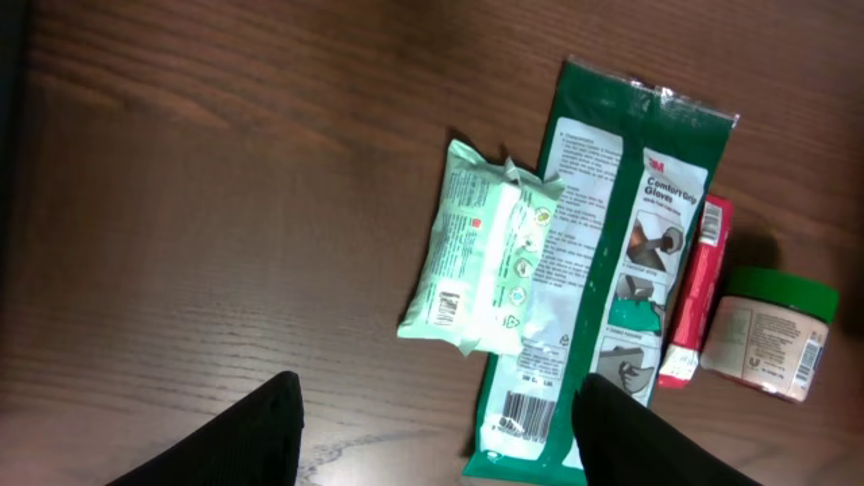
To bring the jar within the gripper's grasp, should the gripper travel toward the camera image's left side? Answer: no
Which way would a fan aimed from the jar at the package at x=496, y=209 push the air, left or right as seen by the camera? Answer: left
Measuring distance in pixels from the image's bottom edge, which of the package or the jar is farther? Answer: the package
